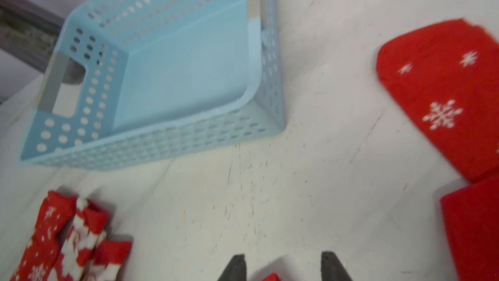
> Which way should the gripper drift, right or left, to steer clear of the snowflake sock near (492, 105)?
left
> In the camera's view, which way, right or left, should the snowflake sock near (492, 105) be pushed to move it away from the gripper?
right
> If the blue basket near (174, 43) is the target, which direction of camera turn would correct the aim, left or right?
left
